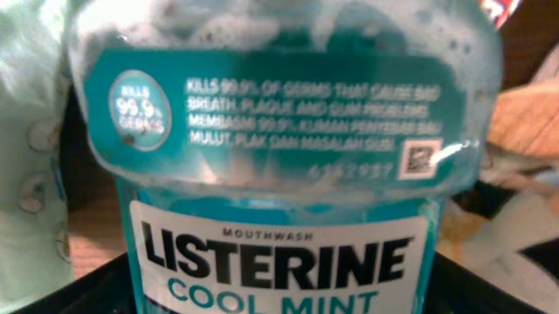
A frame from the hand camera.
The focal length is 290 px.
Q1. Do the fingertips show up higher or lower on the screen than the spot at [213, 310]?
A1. Higher.

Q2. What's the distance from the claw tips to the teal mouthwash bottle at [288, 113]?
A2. 0.064 metres.

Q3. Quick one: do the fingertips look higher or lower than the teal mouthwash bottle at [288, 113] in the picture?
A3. Lower.

